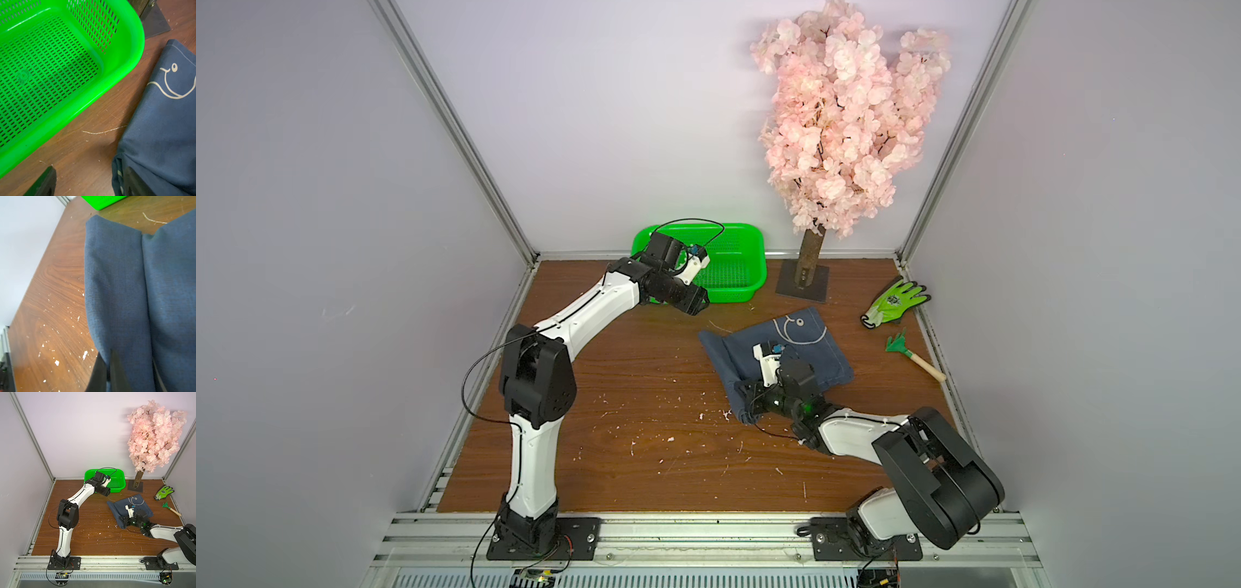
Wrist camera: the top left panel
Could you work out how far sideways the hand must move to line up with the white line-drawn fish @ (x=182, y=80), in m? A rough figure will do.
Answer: 0.22m right.
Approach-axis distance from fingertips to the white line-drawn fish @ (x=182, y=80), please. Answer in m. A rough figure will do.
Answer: Something like 0.18m.
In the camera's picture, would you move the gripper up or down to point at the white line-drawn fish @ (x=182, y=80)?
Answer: Up, as the camera sees it.
